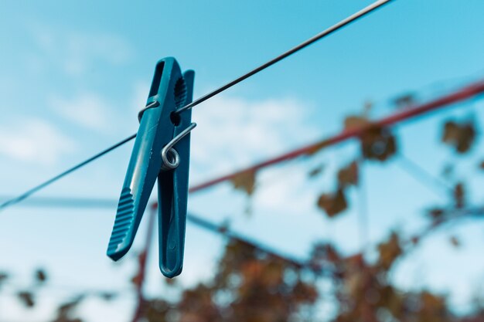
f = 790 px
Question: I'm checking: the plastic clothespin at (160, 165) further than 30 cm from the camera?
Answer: no

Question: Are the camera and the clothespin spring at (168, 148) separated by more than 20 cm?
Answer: yes

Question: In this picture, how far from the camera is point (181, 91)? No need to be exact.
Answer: It's 28 cm away.

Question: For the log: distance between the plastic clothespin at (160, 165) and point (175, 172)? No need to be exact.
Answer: approx 1 cm

